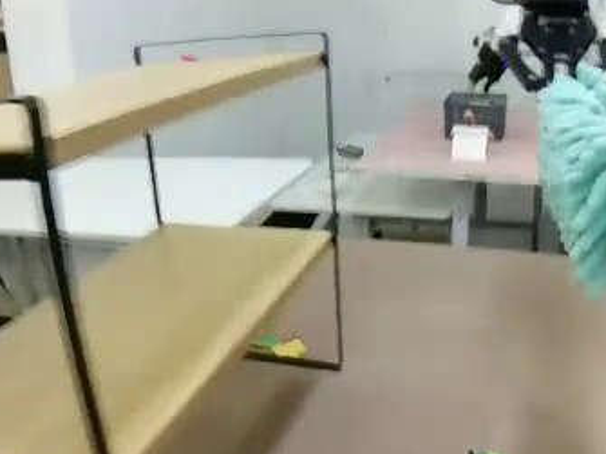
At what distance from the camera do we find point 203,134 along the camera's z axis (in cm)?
275.6

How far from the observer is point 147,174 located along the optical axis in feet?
5.289

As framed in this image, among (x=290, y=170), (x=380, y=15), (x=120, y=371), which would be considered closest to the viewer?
(x=120, y=371)

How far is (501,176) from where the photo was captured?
1.744m

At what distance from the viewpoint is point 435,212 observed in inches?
78.27

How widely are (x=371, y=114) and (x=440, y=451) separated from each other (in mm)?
3164

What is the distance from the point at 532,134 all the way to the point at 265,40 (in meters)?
1.683

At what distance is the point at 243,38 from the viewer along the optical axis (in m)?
3.114

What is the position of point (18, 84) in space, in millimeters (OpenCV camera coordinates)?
(-931, -492, 2009)

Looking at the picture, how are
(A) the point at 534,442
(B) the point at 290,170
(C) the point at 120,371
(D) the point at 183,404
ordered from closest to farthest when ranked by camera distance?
(D) the point at 183,404 → (C) the point at 120,371 → (A) the point at 534,442 → (B) the point at 290,170

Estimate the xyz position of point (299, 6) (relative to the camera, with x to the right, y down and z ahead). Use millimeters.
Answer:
(-2, -1219, 3492)

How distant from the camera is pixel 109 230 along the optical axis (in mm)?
1211

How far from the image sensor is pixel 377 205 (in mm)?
2052

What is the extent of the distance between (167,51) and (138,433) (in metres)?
2.328

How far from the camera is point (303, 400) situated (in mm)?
656

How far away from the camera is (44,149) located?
24.6cm

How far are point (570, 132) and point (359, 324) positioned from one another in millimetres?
492

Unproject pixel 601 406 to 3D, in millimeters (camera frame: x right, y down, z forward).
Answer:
(310, 176, 609)

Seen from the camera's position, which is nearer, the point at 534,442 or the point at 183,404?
the point at 183,404

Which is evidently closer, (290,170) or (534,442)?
(534,442)

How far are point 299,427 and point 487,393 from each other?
199mm

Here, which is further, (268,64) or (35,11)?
(35,11)

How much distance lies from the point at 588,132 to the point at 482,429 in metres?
0.360
